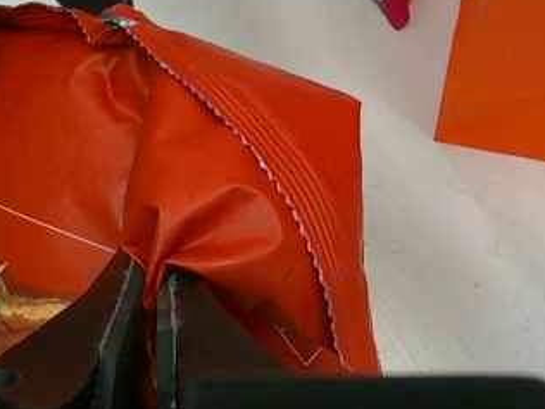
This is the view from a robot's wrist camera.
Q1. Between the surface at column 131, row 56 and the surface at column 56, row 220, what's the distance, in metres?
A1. Estimated: 0.04 m.

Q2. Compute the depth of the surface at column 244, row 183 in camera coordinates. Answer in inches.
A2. It's roughly 5 in from the lens.

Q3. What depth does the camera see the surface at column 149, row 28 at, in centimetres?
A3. That's 15 cm.

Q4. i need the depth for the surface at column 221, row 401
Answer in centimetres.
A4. Depth: 4 cm.

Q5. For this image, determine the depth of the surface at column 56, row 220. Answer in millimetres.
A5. Looks like 153 mm.

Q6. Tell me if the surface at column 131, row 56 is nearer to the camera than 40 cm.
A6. Yes.

